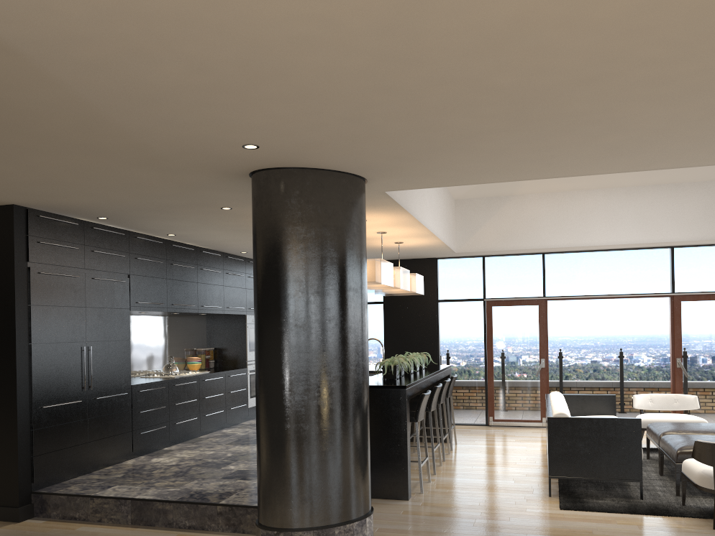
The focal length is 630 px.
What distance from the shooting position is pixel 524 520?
505cm

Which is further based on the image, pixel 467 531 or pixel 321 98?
pixel 467 531

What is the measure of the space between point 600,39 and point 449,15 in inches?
26.2

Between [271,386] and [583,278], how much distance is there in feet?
22.5

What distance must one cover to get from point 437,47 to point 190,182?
273cm

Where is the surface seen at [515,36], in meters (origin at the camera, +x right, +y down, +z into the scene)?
(0.61, -0.90, 2.57)

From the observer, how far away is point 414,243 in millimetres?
8593

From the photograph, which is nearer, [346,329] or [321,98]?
[321,98]

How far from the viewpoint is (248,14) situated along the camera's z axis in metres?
2.35

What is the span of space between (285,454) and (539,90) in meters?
2.79

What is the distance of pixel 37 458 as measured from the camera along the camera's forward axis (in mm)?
5489

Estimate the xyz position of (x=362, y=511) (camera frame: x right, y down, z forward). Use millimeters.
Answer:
(40, 1790, 4521)

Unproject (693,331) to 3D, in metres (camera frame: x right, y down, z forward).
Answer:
(4.93, 0.94, 9.27)

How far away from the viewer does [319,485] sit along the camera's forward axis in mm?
4319

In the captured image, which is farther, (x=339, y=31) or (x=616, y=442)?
(x=616, y=442)

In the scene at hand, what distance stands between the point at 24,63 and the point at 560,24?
2.16 m

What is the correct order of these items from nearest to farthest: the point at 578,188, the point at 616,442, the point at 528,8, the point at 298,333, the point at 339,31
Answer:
1. the point at 528,8
2. the point at 339,31
3. the point at 298,333
4. the point at 616,442
5. the point at 578,188

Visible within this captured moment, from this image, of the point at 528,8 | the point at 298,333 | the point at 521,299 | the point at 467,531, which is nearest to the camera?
the point at 528,8

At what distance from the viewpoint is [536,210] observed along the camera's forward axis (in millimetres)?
9530

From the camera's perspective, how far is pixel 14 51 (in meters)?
2.61

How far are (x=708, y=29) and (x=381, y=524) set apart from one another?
13.4 feet

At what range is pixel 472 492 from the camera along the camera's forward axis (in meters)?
5.96

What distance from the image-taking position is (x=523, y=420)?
979cm
